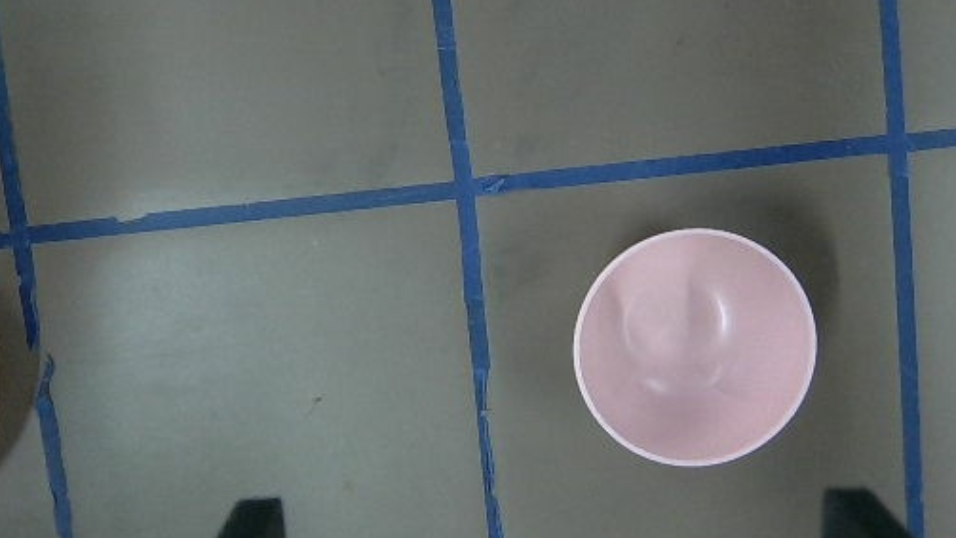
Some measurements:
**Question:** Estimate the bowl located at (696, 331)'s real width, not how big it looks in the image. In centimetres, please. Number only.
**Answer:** 12.1

